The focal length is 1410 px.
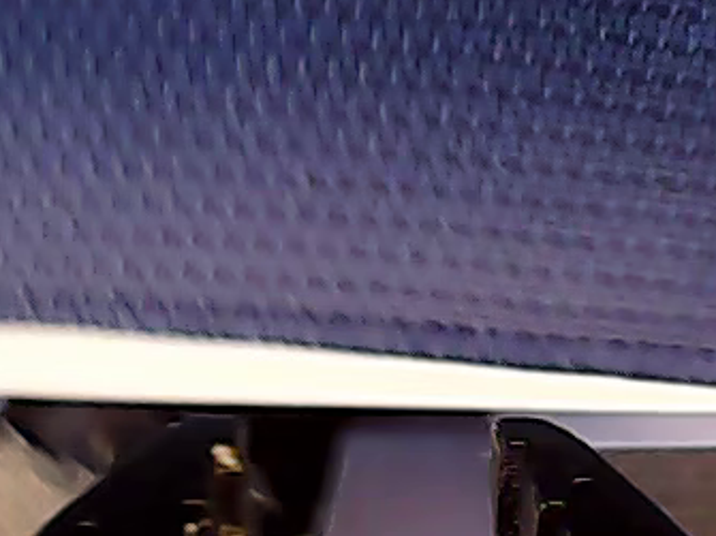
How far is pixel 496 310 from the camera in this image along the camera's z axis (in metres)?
0.30

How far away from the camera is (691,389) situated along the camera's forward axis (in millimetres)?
300

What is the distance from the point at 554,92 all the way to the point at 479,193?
2.6cm

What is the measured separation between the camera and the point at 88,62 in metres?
0.29

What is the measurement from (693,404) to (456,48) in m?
0.10

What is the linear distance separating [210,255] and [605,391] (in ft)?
0.30

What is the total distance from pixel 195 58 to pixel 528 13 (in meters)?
0.07

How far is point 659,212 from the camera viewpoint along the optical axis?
0.29 metres

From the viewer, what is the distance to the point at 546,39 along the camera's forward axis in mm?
290

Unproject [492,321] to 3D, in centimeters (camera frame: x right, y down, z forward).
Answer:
(2.8, 1.1, 29.8)

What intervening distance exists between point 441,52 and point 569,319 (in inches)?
2.46

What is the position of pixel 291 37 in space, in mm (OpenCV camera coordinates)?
(-14, -48, 291)

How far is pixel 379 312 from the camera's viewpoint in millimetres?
298

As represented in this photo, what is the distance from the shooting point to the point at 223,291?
0.30 metres

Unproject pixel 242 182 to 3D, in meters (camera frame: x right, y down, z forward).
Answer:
(-0.024, -0.018, 0.294)

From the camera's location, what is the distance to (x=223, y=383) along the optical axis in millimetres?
329

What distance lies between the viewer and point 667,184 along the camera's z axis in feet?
0.96

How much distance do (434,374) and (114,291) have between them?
0.07 metres
